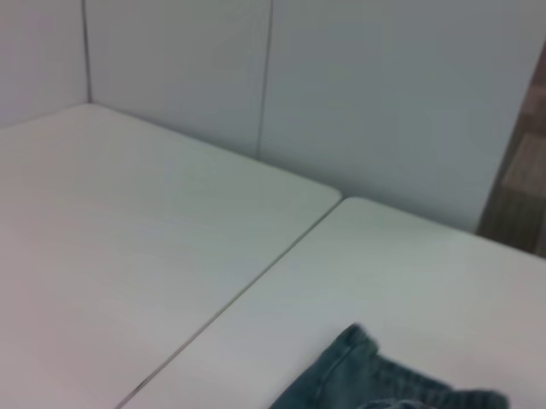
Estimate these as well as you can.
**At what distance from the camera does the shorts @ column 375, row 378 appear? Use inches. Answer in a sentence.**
From where the picture was taken, the shorts @ column 375, row 378 is about 20.1 inches away.

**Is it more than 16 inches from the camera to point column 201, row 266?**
yes

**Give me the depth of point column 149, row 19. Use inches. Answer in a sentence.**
Point column 149, row 19 is at a depth of 37.2 inches.

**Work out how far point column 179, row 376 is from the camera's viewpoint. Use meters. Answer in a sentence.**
Point column 179, row 376 sits 0.498 meters from the camera.

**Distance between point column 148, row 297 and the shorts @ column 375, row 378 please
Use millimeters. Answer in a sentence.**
The vector from point column 148, row 297 to the shorts @ column 375, row 378 has a length of 261 millimeters.

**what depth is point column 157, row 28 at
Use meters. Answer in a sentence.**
Looking through the camera, point column 157, row 28 is about 0.944 meters away.

